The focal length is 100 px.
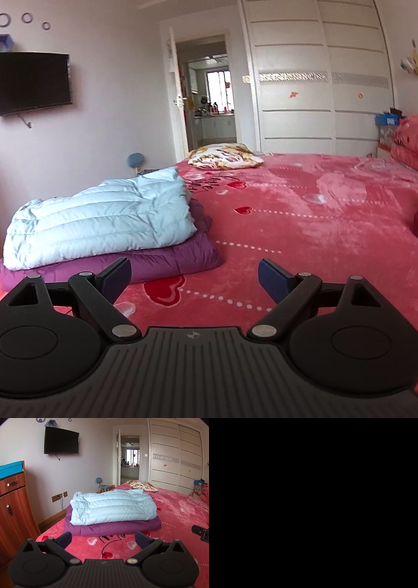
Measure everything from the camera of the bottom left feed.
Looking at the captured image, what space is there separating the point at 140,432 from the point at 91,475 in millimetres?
1984

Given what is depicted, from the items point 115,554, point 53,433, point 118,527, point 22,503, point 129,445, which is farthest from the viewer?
point 129,445

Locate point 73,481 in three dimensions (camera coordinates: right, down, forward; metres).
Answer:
(-0.545, -0.486, 1.575)

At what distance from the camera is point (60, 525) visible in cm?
48.4

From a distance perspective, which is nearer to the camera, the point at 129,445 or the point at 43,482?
the point at 43,482

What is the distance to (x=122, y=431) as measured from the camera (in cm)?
223.8

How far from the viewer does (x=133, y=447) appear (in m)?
2.64

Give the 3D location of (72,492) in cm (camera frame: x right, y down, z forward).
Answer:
(-57.1, -29.7, 161.9)

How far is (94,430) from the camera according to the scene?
64.35 inches

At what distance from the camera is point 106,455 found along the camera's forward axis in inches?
93.39

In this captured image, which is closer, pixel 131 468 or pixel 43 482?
pixel 43 482

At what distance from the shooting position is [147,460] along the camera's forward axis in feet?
7.46

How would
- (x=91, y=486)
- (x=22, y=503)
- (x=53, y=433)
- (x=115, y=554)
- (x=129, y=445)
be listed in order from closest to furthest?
(x=115, y=554) → (x=22, y=503) → (x=53, y=433) → (x=91, y=486) → (x=129, y=445)

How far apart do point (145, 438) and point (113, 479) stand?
1684mm

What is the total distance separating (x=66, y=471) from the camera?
1388 mm

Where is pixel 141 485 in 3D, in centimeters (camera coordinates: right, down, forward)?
(44.2, -29.2, 110.1)

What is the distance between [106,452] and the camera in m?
2.32

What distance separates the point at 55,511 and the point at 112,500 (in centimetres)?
123.2

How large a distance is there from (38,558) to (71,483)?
5.442 feet

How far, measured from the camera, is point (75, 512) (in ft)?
1.27

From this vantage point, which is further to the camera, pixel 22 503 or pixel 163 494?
pixel 163 494

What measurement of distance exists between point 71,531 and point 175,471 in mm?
2542

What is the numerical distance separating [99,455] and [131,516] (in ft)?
7.05
